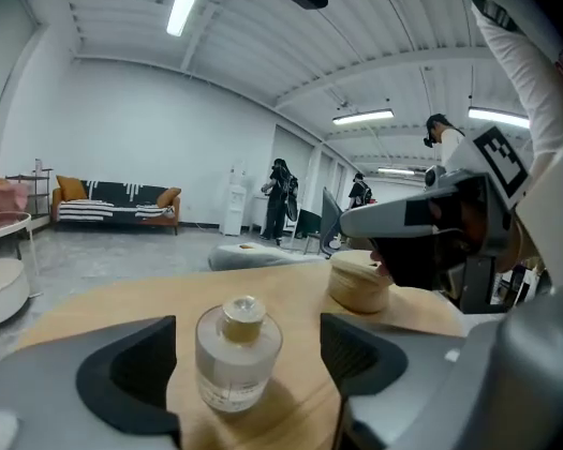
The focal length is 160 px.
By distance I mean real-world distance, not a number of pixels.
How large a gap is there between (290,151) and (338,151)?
1972 mm

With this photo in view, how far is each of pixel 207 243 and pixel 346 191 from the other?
5.486 metres

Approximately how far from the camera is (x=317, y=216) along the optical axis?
3.990 m

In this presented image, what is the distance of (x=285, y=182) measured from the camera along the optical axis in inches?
114.27

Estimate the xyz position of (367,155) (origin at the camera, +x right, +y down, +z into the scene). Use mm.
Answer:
(2988, -2398, 5243)

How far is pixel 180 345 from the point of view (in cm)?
14.7

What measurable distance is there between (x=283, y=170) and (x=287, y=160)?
1.375 metres

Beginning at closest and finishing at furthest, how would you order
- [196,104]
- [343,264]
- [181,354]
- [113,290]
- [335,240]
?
[181,354] → [113,290] → [343,264] → [335,240] → [196,104]

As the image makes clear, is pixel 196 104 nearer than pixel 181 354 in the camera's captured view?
No

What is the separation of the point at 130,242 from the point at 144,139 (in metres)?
1.745

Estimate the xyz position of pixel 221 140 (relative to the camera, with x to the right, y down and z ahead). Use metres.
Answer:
(-1.094, -1.632, 2.790)

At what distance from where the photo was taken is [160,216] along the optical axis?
174.4cm

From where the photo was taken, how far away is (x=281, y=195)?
9.586 feet

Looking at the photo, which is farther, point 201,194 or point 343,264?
point 201,194

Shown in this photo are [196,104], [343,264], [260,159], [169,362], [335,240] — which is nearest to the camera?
[169,362]

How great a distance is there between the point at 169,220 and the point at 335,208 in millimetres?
2005

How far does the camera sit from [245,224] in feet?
11.489

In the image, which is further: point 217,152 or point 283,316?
point 217,152

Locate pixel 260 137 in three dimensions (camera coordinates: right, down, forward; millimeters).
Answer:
(-425, -1923, 3333)

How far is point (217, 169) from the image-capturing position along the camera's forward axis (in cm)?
285.7

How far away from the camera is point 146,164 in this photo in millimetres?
1997

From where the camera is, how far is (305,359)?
0.585 ft

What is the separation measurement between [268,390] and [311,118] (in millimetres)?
4637
